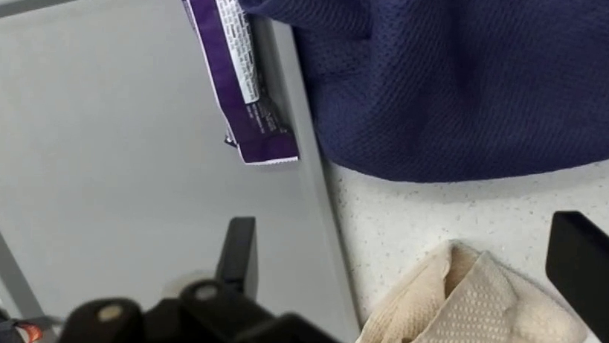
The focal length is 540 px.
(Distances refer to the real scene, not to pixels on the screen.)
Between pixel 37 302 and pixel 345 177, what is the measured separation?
308mm

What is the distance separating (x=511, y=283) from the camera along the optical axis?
43.9cm

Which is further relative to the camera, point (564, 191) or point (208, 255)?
point (208, 255)

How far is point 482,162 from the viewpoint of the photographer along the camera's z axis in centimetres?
37.1

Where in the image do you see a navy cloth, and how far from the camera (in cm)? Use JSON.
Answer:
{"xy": [489, 62], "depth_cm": 35.3}

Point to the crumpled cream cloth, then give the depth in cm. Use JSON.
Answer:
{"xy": [474, 308], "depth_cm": 40.8}

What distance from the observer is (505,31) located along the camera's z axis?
34.5 centimetres

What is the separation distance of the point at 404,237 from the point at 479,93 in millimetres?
135

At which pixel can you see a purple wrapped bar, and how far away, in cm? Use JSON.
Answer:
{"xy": [225, 62], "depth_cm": 34.8}

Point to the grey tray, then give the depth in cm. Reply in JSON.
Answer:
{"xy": [102, 137], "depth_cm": 41.3}

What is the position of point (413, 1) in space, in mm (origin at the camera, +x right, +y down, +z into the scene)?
(60, -94, 301)

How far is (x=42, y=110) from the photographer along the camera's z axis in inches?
16.00

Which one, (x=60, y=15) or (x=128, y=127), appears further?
(x=128, y=127)

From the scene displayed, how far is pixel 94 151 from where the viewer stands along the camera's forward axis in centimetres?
41.9

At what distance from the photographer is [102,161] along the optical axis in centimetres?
42.2

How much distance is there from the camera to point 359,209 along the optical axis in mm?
427

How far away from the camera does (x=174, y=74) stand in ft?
1.26

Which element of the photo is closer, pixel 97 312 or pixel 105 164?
pixel 97 312

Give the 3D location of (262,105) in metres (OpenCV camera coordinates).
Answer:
(-0.028, -0.044, 0.364)

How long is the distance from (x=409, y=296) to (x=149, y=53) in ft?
0.91

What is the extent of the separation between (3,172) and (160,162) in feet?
0.43
